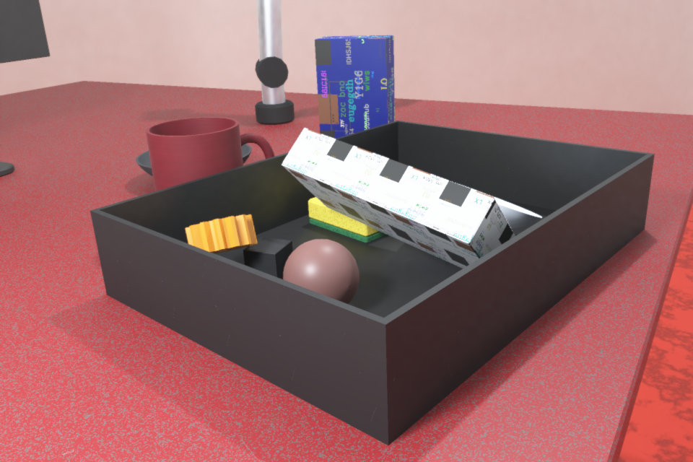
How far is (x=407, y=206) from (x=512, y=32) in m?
3.318

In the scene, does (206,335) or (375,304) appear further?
(375,304)

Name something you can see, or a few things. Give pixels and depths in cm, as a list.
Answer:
- ball (323, 269): 45.6 cm
- gear (223, 234): 50.0 cm

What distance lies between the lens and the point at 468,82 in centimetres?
348.9

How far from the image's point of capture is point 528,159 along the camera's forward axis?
26.84 inches

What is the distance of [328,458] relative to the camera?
344mm

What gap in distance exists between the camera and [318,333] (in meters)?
0.364

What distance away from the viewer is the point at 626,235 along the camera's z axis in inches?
23.12

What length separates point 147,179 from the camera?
2.839ft

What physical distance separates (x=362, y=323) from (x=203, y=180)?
11.76 inches

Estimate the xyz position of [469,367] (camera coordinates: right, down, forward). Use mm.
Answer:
(77, 86, 406)

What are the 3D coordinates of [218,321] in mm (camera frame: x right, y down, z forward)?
(-86, 61, 433)

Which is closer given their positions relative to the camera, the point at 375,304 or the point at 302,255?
the point at 302,255

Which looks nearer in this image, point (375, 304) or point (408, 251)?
point (375, 304)

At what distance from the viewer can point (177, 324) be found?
473mm

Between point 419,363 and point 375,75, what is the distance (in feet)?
1.670

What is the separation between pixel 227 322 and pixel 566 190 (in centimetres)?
39.9

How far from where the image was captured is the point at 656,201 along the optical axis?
2.296 ft
